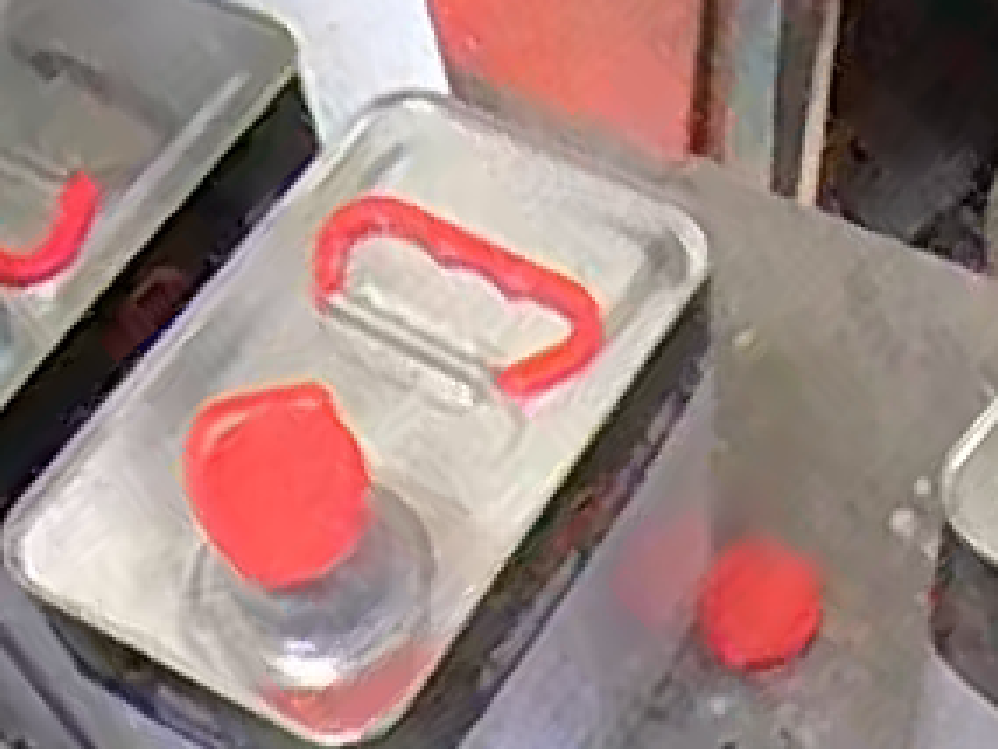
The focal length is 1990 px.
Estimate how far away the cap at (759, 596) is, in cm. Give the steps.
Endpoints: (757, 536), (757, 671)
True size ≈ 4.3 cm
Apparent size = 671 − 536 = 135 px
Depth = focal length × true size / apparent size = 1990 × 4.3 / 135 = 63.4 cm
